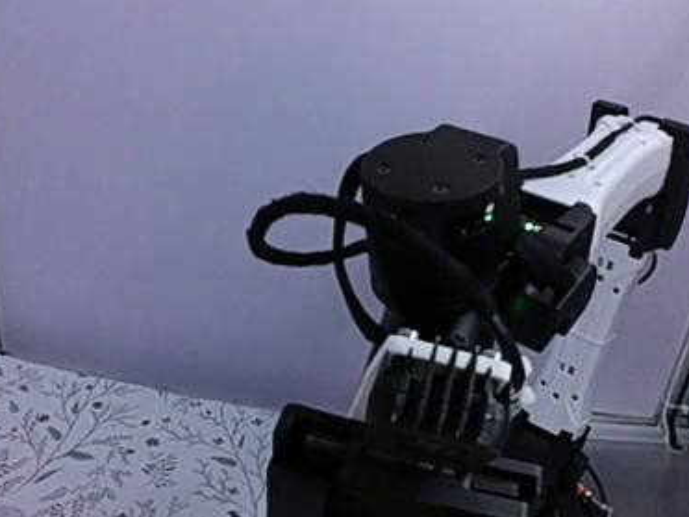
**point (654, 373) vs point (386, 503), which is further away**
Point (654, 373) is further away.

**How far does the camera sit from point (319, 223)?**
0.767m or so.

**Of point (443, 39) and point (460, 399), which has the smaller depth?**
The nearer one is point (460, 399).

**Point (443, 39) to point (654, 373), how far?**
Estimated: 0.537m.

